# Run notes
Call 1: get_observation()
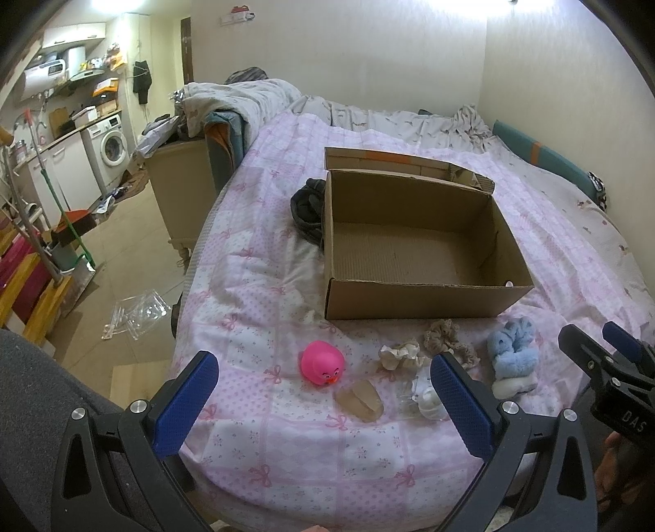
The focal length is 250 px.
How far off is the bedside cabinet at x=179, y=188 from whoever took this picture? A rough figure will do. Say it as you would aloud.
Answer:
Eighty centimetres.
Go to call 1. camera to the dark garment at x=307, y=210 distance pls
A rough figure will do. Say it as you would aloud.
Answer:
Forty-four centimetres.
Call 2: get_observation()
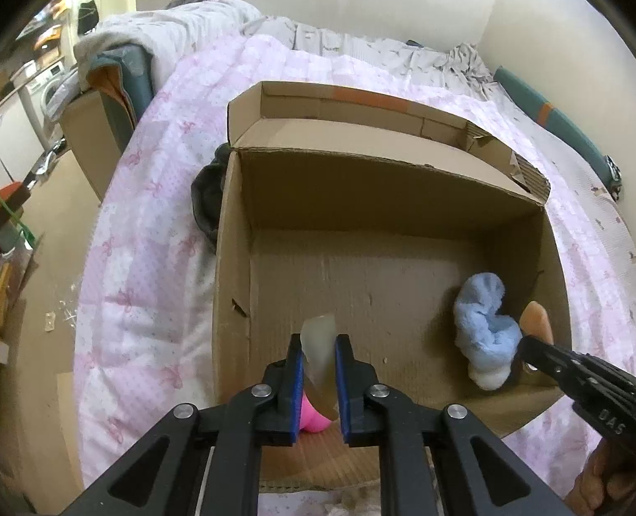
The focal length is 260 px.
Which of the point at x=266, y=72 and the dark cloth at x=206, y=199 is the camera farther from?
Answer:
The point at x=266, y=72.
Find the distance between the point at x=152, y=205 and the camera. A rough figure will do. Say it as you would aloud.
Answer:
Twenty-four centimetres.
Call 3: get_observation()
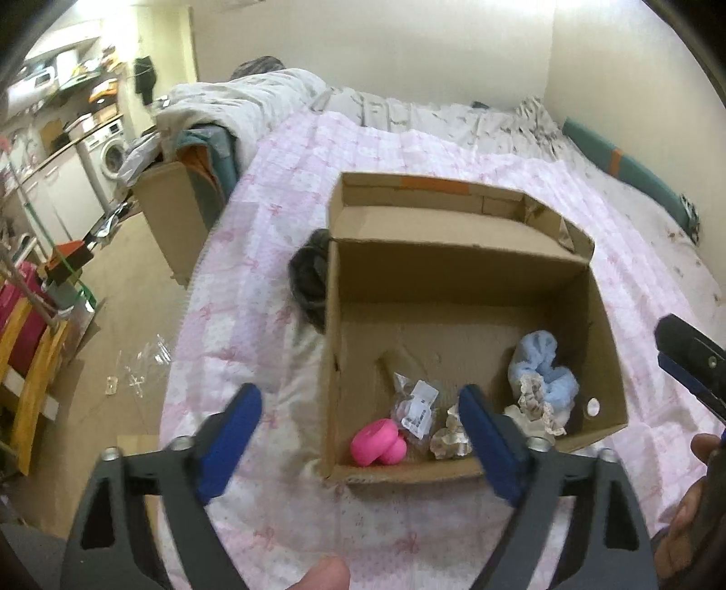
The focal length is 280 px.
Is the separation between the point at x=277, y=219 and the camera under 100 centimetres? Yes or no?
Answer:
Yes.
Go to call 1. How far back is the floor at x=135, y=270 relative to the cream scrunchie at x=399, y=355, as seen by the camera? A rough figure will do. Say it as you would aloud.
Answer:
Eighty-three centimetres.
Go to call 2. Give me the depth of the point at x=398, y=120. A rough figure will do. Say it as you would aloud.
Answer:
Twenty-nine centimetres.
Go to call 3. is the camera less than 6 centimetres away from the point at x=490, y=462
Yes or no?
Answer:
No.
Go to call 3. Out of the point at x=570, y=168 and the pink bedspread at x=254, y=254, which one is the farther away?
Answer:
The point at x=570, y=168.
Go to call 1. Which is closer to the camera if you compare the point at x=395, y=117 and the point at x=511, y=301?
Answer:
The point at x=511, y=301.
